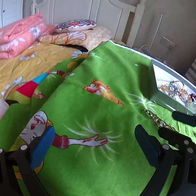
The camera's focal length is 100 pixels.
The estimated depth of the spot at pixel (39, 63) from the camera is 469 mm.
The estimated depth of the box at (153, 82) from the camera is 193 mm.
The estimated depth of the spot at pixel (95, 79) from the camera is 189 mm.
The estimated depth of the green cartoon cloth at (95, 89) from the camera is 175 mm.
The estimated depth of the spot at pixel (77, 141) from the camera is 117 mm.
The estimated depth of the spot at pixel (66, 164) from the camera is 94 mm.
